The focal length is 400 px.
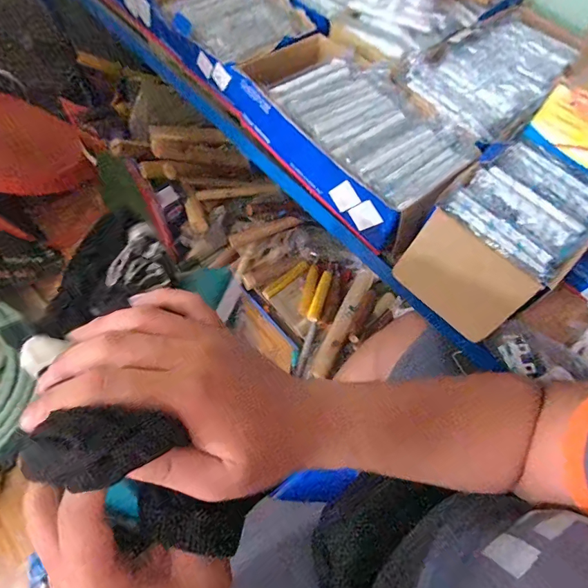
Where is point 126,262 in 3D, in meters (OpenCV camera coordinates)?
(-0.125, -0.024, 0.297)

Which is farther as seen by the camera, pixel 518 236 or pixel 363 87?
pixel 363 87

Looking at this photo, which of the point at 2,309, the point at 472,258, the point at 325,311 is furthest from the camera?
the point at 2,309

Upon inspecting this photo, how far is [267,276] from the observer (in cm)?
103.8

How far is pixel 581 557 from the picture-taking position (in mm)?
218

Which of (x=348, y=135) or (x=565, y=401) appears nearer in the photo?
(x=565, y=401)

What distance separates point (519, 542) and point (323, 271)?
80.1 centimetres

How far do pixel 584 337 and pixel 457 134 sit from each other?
271 mm

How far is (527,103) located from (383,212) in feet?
0.871

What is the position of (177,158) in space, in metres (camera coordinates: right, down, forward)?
(-0.297, -0.343, 1.010)

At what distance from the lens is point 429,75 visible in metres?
0.517

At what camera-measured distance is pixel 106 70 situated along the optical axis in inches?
41.36

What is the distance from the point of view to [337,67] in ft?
1.717

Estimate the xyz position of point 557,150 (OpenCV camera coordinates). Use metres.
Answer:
(0.299, -0.162, 0.451)

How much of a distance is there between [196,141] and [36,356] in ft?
2.924

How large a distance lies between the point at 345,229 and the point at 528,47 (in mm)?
378

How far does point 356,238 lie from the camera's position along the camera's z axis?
0.499 m

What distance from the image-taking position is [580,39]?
562 millimetres

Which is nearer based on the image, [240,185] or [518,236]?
[518,236]

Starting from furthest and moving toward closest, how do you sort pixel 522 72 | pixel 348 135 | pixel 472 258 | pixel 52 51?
pixel 52 51 → pixel 522 72 → pixel 348 135 → pixel 472 258

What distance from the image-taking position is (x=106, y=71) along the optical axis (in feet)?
3.447

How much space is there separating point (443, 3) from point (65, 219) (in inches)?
47.48

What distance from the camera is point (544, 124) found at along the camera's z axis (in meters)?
0.440
